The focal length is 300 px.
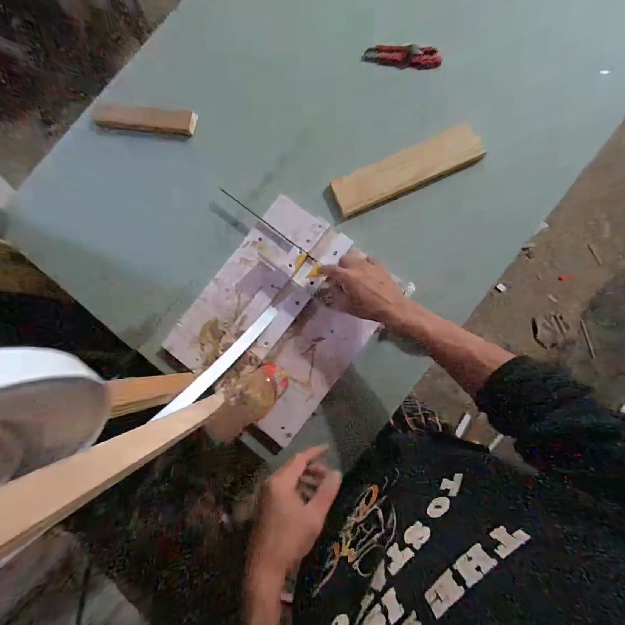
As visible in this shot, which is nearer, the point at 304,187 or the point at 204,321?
the point at 204,321

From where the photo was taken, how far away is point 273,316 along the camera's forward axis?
1.804 ft

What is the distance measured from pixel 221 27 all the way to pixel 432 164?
461 mm

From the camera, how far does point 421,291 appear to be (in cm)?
62.3

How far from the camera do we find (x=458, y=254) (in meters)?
0.559

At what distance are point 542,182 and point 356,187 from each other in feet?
0.995

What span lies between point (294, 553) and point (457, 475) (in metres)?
0.198

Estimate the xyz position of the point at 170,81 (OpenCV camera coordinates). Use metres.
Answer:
(-0.283, -0.461, 0.600)

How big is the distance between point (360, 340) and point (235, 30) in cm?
61.3

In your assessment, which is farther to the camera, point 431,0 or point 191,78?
point 191,78

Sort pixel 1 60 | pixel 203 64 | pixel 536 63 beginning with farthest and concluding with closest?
pixel 203 64
pixel 1 60
pixel 536 63

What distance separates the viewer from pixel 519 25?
41.9 cm

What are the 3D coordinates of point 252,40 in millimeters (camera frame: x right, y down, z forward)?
(-112, -504, 558)

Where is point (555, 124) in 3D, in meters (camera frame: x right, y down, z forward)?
(0.320, -0.248, 0.397)

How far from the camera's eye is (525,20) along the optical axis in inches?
16.24

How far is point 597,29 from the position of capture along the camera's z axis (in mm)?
347

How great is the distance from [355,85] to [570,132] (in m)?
0.384

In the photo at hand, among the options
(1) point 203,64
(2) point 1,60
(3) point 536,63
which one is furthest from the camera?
(1) point 203,64

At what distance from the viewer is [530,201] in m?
0.438

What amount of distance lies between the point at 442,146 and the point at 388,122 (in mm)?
131

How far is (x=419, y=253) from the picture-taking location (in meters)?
0.614

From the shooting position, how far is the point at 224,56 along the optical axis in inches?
22.63

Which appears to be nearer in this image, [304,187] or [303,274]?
[303,274]
